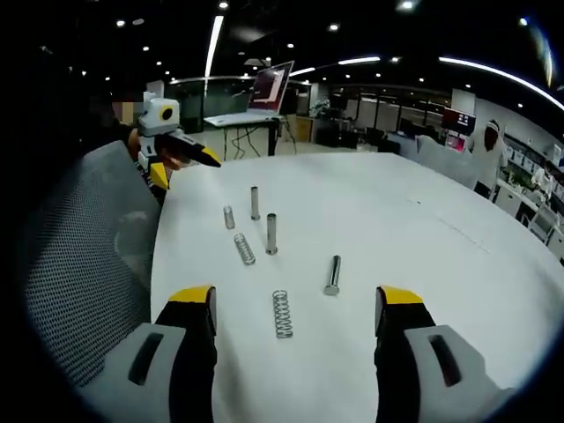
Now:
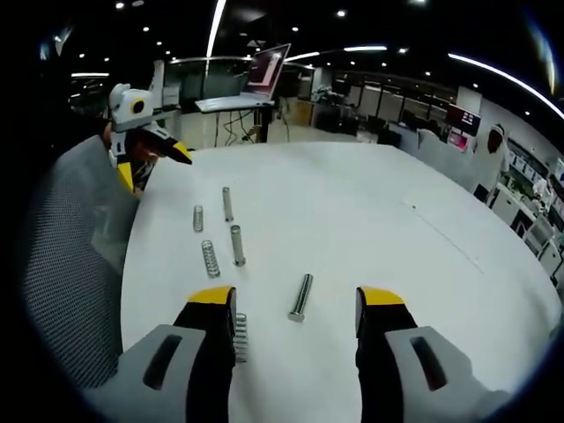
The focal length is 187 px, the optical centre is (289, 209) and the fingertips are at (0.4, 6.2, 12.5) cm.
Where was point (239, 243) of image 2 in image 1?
[273, 232]
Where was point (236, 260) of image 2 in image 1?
[269, 249]
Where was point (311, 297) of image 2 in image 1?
[341, 275]
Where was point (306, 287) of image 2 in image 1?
[336, 266]
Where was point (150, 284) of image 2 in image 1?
[183, 276]
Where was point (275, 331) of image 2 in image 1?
[311, 306]
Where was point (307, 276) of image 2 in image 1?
[336, 257]
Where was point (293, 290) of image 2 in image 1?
[325, 269]
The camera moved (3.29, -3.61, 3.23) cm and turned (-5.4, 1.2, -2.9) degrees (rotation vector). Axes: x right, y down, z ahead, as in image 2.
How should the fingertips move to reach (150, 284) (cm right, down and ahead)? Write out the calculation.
In image 1: (183, 276)
Lens distortion: too large to triangulate
Depth ≈ 17.4 cm
Right of the camera ≈ -17.6 cm
Down from the camera ≈ 9.4 cm
From the fingertips = (right, down, depth) − fingertips = (-17.6, 9.4, 17.4) − (0.4, 6.2, 12.5) = (-18.0, 3.2, 4.9) cm
Between the fingers? no
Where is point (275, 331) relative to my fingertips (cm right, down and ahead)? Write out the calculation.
In image 1: (311, 306)
Lens distortion: too large to triangulate
Depth ≈ 15.9 cm
Right of the camera ≈ -1.4 cm
Down from the camera ≈ 12.3 cm
From the fingertips = (right, down, depth) − fingertips = (-1.4, 12.3, 15.9) − (0.4, 6.2, 12.5) = (-1.8, 6.1, 3.4) cm
Between the fingers? no
